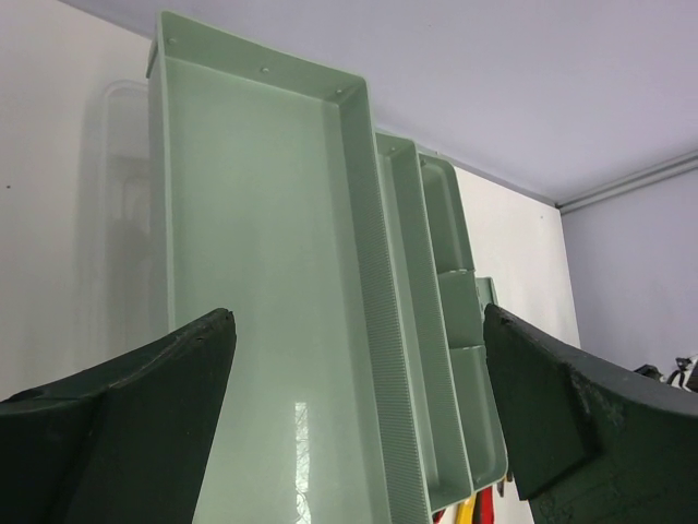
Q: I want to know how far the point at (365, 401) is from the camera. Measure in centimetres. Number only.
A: 33.0
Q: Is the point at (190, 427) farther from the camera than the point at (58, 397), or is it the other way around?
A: point at (190, 427)
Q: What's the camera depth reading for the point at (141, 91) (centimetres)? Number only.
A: 48.4
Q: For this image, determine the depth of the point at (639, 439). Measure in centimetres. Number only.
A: 6.5
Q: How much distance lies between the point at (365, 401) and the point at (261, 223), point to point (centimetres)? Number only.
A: 15.8
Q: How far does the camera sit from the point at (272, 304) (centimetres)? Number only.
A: 30.5
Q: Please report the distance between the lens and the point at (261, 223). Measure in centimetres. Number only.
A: 31.6
